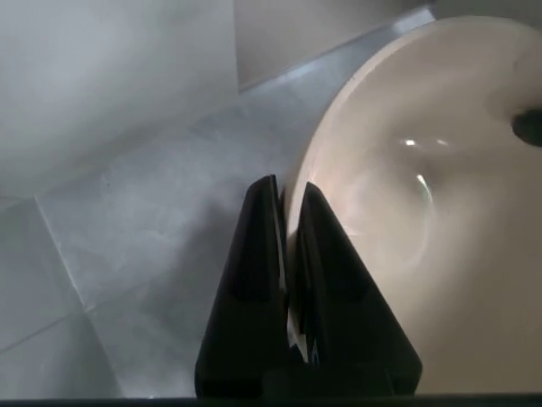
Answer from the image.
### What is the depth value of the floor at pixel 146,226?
From the look of it, the floor at pixel 146,226 is 686 mm from the camera.

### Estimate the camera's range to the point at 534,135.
Relative to the camera, the point at 534,135 sits at a depth of 147 mm.

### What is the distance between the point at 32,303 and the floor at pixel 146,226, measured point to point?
Measured in 3D, the distance from the point at 32,303 to the floor at pixel 146,226 is 223 mm.

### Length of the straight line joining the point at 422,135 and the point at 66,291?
The estimated distance from the point at 66,291 to the point at 422,135 is 689 mm.

